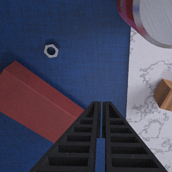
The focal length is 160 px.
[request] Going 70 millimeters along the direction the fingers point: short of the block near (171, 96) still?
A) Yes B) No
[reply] A
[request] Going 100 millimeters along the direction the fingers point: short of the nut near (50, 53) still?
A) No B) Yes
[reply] B
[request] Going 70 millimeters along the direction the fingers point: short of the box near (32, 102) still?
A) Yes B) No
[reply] A
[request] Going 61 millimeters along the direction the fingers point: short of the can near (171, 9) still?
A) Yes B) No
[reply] B
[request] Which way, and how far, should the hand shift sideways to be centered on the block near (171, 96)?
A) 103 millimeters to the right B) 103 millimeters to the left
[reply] A
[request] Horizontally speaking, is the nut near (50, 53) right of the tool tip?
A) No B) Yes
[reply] A
